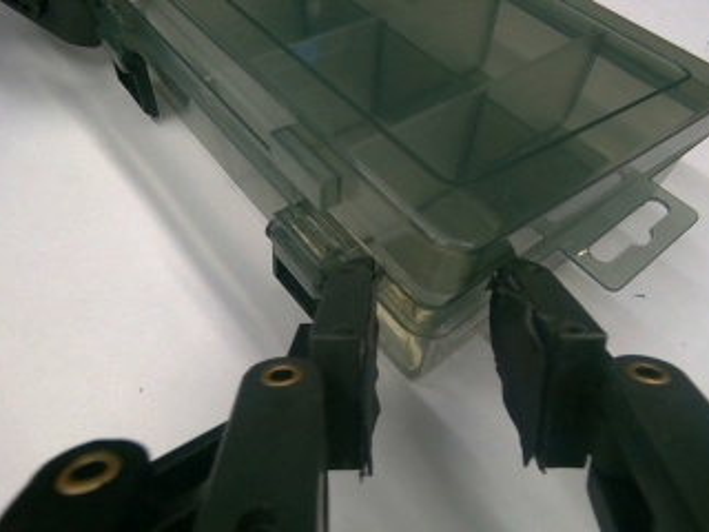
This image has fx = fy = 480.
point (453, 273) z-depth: 0.084 metres.
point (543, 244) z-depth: 0.111 metres.
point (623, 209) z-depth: 0.123 metres.
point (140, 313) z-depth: 0.145 metres.
